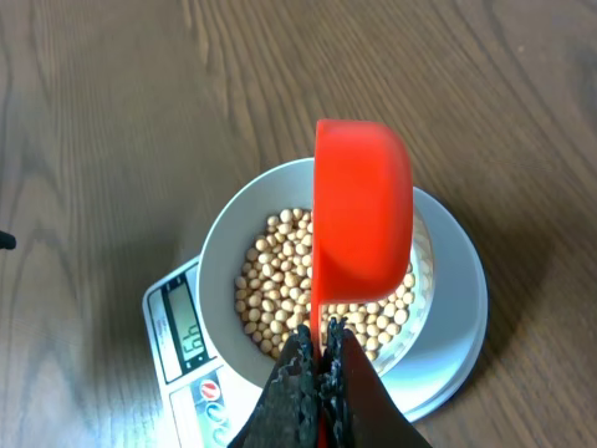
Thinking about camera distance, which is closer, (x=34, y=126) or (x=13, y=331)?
(x=13, y=331)

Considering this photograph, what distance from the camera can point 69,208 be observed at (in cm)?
38.8

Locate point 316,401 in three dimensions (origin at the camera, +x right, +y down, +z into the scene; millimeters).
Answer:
(3, 31, 70)

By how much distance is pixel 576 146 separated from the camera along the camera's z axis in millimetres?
253

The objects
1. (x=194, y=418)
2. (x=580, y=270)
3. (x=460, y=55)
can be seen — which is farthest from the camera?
(x=460, y=55)

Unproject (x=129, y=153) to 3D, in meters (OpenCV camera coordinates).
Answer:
(-0.160, -0.067, 0.387)

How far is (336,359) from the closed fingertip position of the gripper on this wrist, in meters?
0.02

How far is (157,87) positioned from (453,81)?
0.28 m

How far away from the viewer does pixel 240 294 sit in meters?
0.23

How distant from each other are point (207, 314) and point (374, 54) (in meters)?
0.25

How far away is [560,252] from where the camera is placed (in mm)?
235

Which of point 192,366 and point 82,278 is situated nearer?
point 192,366

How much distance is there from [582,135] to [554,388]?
0.16 m

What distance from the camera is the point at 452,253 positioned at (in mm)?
217

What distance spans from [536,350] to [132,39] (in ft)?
1.58

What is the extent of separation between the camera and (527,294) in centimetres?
23.3

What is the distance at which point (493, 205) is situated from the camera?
0.26m

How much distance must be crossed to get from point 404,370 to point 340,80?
0.23m

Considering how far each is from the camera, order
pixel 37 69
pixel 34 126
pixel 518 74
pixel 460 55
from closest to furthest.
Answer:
1. pixel 518 74
2. pixel 460 55
3. pixel 34 126
4. pixel 37 69

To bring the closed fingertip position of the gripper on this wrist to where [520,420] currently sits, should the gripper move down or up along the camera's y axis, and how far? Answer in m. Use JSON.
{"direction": "down", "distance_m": 0.071}

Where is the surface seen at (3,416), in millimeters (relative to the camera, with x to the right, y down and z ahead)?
(-236, 154, 328)

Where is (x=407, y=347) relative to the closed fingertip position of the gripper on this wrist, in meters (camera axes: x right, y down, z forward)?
(0.043, 0.017, 0.071)

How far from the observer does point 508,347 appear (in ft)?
0.74

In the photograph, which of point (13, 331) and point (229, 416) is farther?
point (13, 331)

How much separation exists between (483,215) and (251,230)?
148mm

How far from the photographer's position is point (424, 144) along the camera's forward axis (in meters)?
0.29

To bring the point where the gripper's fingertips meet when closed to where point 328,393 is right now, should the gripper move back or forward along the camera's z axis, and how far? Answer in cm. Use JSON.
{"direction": "back", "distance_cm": 2.3}
